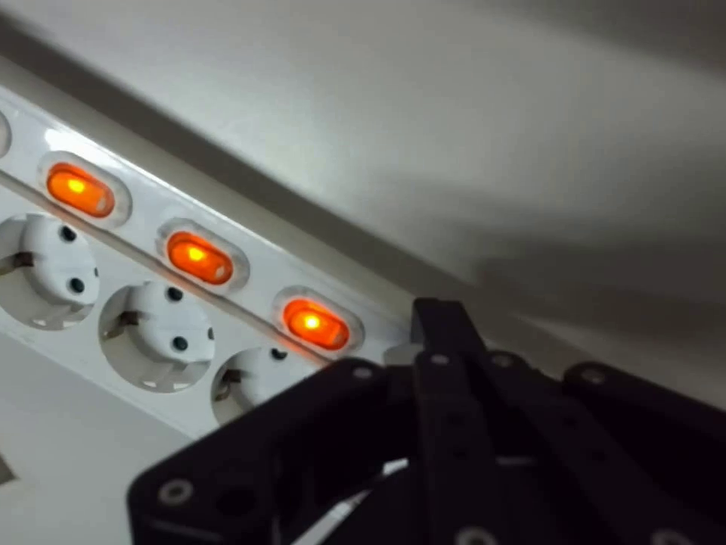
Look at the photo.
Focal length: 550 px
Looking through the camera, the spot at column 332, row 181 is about 0.195 meters away.
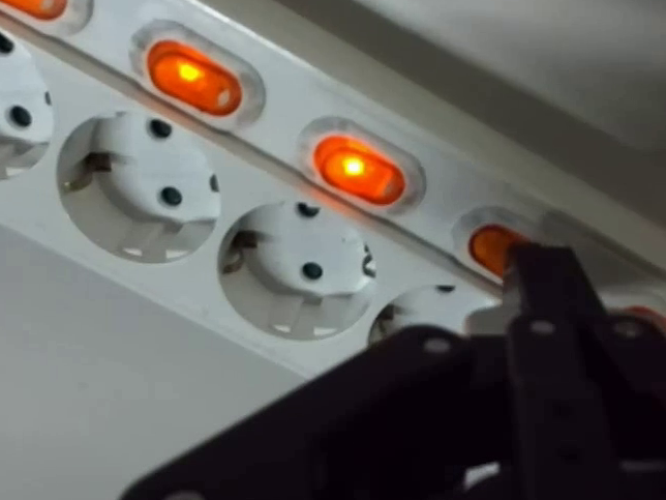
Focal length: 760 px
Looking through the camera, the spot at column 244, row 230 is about 0.206 meters away.
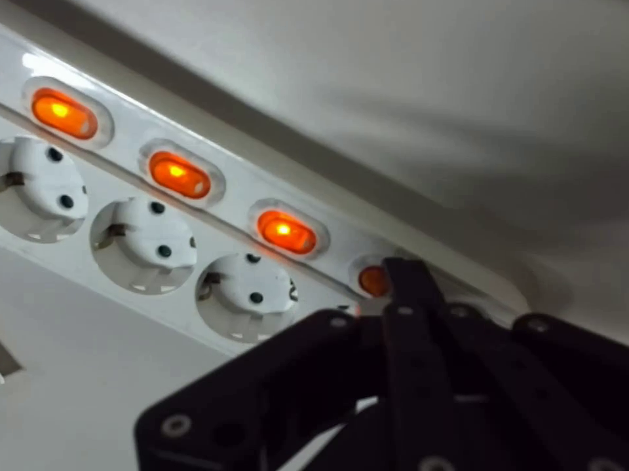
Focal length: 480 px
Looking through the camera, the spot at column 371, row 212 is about 0.178 meters away.
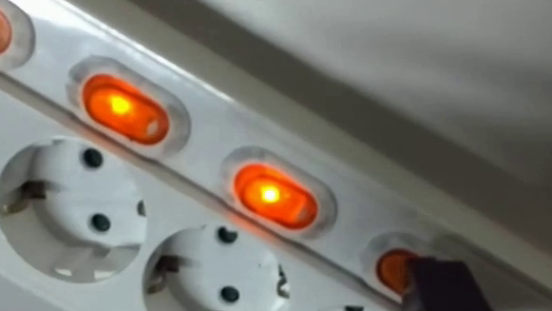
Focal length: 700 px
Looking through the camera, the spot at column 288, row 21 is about 0.195 meters away.
